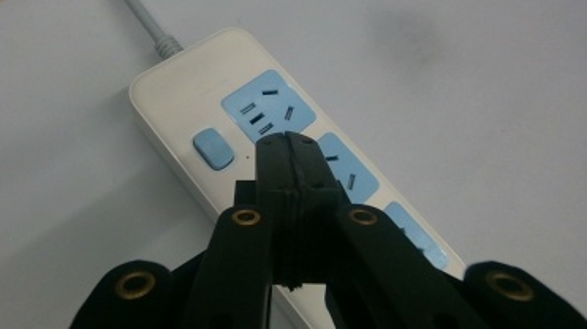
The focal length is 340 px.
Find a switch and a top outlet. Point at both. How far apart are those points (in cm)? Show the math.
Switch: pixel (211, 146), depth ≈ 14.7 cm
Top outlet: pixel (265, 109), depth ≈ 15.9 cm
Offset in the image plane ≈ 2.9 cm
Depth offset = 15.9 − 14.7 = 1.2 cm
Total distance = √(offset in the image plane² + depth offset²) = √(2.9² + 1.2²) = 3.1 cm
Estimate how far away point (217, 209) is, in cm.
14.0
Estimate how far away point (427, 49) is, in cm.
23.0
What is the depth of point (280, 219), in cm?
7.8
